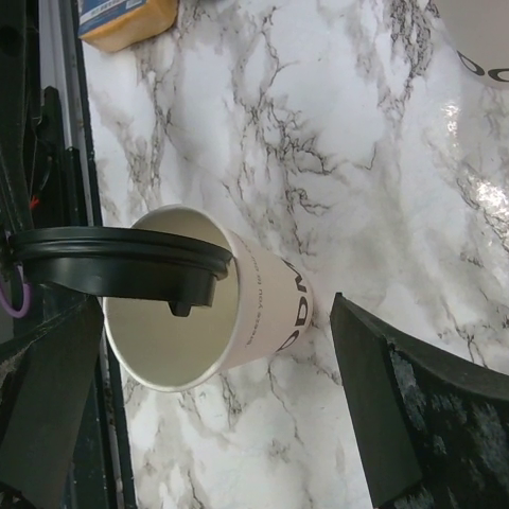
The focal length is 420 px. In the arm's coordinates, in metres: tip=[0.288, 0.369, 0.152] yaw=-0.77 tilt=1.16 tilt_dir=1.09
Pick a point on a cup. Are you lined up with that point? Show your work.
Cup: pixel (258, 315)
Where the gripper would land if it went straight down: (340, 324)
Gap right in the picture ≈ -0.010 m
Gap up in the picture ≈ 0.002 m
Picture right, in the arm's axes = (cos(yaw), sin(yaw)) = (cos(-0.77), sin(-0.77)) = (0.718, -0.696)
Picture up, in the arm's axes = (-sin(yaw), cos(yaw)) = (0.696, 0.718)
Move = gap right × picture right + gap up × picture up = -0.010 × (0.718, -0.696) + 0.002 × (0.696, 0.718) = (-0.006, 0.008) m
Goal = tip + move = (0.288, 0.369) + (-0.006, 0.008) = (0.282, 0.377) m
Distance to move = √((-0.006)² + 0.008²) = 0.010 m
Lined up (within 0.02 m)? 0.010 < 0.02, so yes
